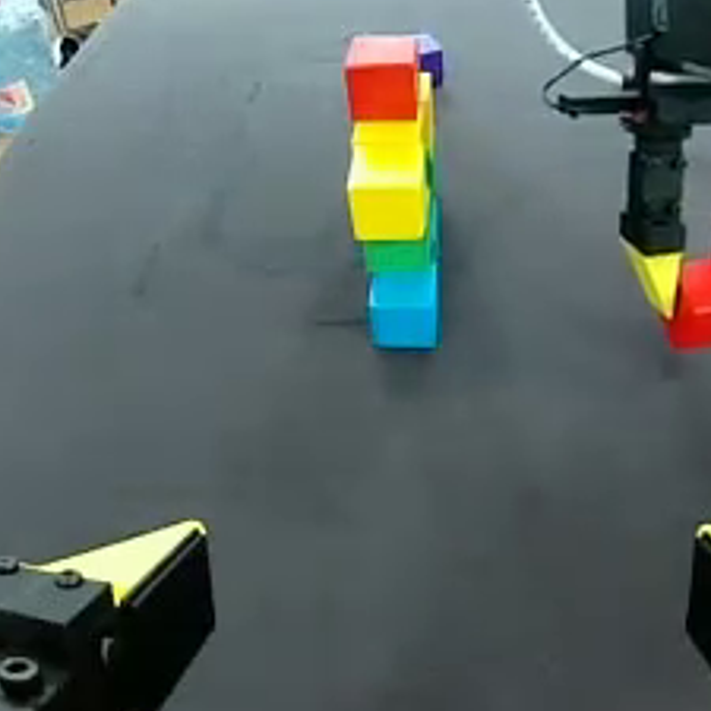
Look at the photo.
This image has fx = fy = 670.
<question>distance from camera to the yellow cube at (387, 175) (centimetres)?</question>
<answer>27.7 centimetres</answer>
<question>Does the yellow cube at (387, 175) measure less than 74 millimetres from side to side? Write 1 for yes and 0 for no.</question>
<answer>1</answer>
